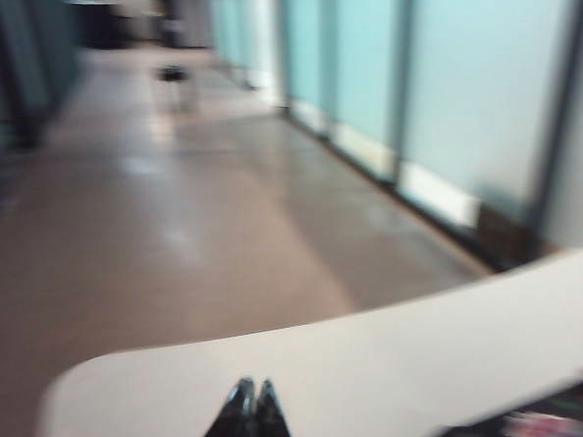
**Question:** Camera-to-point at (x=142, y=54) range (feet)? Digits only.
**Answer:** 24.2

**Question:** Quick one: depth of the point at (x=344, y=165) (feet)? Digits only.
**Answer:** 11.3

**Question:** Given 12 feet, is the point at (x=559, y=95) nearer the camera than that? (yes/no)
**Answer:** Yes

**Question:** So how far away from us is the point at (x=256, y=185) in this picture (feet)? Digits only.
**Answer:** 10.0

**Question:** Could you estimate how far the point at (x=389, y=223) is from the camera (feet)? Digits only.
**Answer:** 8.1

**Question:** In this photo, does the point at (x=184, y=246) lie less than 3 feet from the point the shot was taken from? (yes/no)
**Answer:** No

